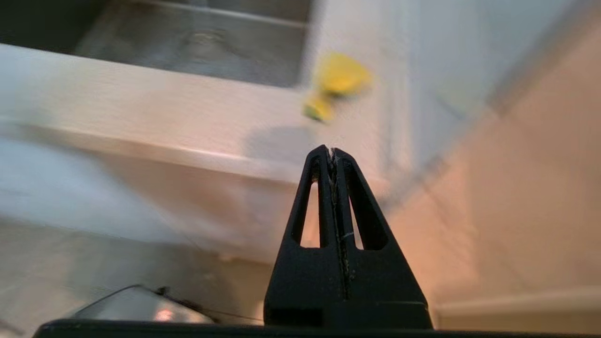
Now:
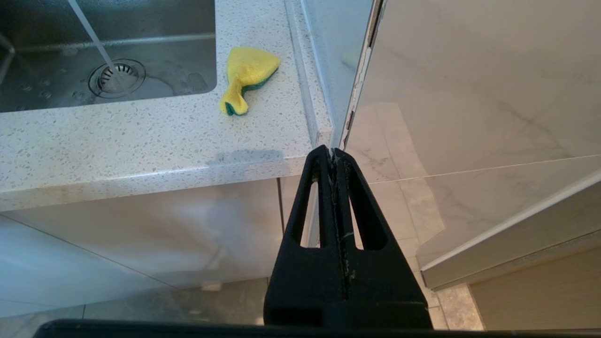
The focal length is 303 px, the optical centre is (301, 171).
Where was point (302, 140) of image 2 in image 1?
[370, 161]
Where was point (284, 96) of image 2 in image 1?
[364, 112]
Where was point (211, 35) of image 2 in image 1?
[301, 25]
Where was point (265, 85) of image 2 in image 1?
[348, 96]
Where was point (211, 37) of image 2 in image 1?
[301, 27]
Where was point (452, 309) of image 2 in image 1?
out of view
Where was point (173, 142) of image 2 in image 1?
[247, 130]
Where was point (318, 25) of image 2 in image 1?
[422, 54]
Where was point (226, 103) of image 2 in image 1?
[306, 105]
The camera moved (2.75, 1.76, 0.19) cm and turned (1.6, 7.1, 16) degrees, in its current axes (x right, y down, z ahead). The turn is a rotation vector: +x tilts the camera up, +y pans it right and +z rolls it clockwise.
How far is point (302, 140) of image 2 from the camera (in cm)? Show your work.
In image 1: (370, 161)
Lens distortion: small
Without the rotation = (370, 161) rotated by (-1.6, -7.1, -16) degrees = (328, 156)
Parallax in x = 328 − 302 = 26 px
Pixels from centre = 328 − 301 = 27 px
Depth = (focal length × move right − pixels from centre × move ahead) / parallax = (303 × 2.75 − 27 × 0.19) / 26 = (833.25 − 5.13) / 26 = 828.12 / 26 = 31.9 cm
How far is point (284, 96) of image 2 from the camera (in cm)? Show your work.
In image 1: (364, 112)
Lens distortion: small
Without the rotation = (364, 112) rotated by (-1.6, -7.1, -16) degrees = (309, 112)
Parallax in x = 309 − 284 = 25 px
Pixels from centre = 309 − 301 = 8 px
Depth = (focal length × move right − pixels from centre × move ahead) / parallax = (303 × 2.75 − 8 × 0.19) / 25 = (833.25 − 1.52) / 25 = 831.73 / 25 = 33.3 cm
